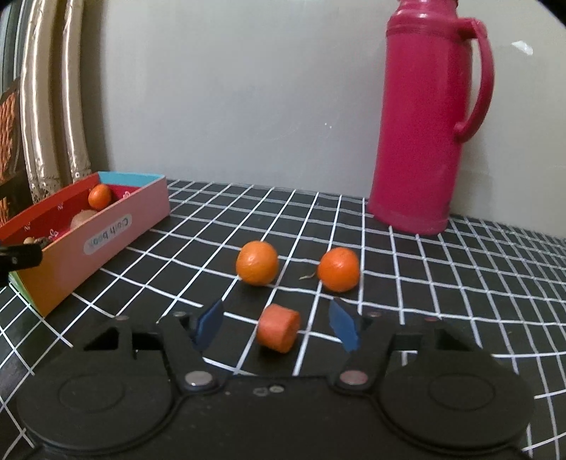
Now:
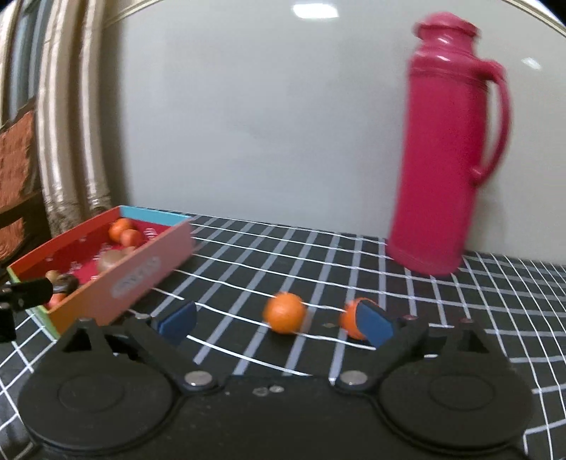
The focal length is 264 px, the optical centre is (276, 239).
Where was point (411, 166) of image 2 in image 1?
[391, 121]
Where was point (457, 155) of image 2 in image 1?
[438, 109]
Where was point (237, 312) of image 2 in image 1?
[209, 266]
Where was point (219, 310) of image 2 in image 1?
[191, 265]
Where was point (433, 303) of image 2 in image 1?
[418, 259]
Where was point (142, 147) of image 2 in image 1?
[123, 118]
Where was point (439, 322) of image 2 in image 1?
[426, 278]
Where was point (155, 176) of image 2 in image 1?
[135, 145]
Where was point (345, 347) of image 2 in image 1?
[319, 298]
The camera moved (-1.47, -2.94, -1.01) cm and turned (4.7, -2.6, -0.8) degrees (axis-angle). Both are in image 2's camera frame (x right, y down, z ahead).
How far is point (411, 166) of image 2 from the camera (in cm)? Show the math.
In image 1: (391, 121)
Lens distortion: too large to triangulate
Estimated depth ≈ 31.5 cm
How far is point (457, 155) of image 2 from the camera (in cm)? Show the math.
In image 1: (438, 109)
Lens distortion: too large to triangulate
Estimated depth ≈ 26.0 cm
